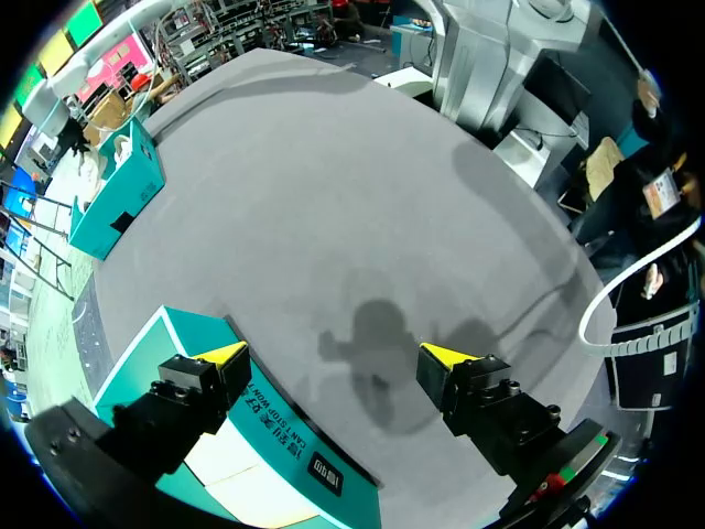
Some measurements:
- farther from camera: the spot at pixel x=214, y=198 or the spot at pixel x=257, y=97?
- the spot at pixel x=257, y=97
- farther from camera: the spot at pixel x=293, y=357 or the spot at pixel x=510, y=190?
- the spot at pixel x=510, y=190
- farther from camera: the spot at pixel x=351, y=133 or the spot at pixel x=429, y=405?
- the spot at pixel x=351, y=133
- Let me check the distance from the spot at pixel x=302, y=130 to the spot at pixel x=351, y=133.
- 10.9 centimetres
